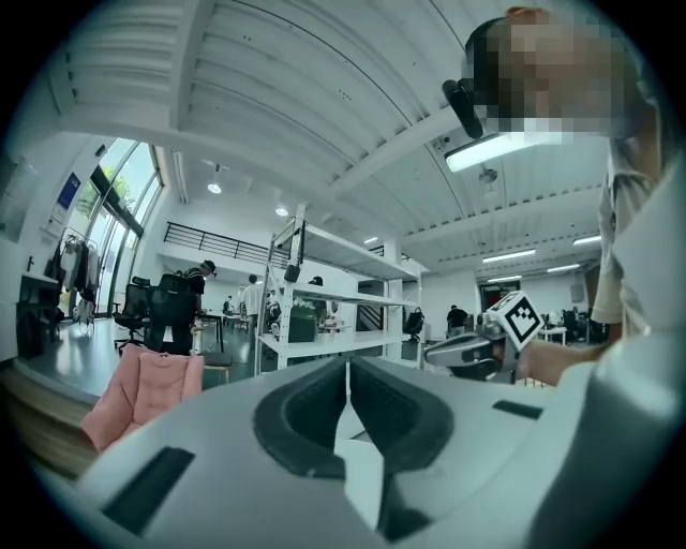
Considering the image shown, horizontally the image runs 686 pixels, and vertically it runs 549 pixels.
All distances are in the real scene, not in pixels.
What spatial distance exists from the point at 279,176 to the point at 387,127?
1.217m

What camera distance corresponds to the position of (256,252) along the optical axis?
6512mm

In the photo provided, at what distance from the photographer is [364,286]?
628.7 cm

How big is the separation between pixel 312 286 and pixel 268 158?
1.521 meters

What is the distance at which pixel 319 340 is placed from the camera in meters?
1.307

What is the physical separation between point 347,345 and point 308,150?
6.477 ft

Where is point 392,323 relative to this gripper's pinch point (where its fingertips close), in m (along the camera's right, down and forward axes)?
(0.800, 0.785, 2.471)

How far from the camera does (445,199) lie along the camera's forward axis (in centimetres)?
203.5

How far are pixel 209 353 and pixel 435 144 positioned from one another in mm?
3181

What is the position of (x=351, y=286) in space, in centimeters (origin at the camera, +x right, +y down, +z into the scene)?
(18.6, 39.3, 470.1)

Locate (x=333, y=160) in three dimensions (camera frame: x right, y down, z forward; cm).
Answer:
(-12.3, -129.2, 161.4)

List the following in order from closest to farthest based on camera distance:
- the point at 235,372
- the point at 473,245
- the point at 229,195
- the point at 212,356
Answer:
the point at 212,356 < the point at 235,372 < the point at 473,245 < the point at 229,195

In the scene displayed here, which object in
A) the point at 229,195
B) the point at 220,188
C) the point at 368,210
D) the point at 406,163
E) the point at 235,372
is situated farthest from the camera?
the point at 229,195

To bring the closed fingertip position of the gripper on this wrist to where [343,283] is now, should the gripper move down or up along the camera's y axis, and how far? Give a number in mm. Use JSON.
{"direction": "down", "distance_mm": 247}

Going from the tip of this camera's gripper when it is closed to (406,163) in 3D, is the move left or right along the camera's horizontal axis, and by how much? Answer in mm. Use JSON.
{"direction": "right", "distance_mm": 703}

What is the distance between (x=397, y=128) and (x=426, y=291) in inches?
198.12

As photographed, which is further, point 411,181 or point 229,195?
point 229,195

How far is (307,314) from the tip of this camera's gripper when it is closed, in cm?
119.1

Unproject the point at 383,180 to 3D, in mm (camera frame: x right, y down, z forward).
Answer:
(497, -1202, 1886)

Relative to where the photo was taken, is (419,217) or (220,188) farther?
(220,188)

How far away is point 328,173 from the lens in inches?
71.29

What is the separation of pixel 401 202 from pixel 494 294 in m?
5.726

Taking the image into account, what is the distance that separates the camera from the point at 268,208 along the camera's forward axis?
21.562 feet

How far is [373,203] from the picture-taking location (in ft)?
7.701

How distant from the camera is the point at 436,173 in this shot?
5.282ft

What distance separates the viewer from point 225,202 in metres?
5.651
